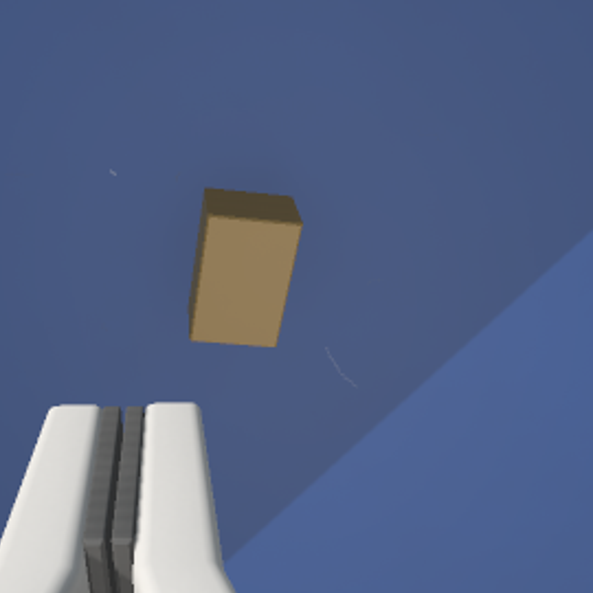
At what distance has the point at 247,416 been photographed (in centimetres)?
26.9

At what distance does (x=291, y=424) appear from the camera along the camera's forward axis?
0.274m

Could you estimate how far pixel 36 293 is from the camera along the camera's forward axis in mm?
226

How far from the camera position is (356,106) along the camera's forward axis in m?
0.211

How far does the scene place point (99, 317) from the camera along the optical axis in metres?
0.235

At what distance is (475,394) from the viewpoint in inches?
11.02

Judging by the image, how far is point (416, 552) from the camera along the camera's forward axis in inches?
12.79

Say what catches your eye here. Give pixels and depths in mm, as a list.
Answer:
- block [242, 266]: 209 mm
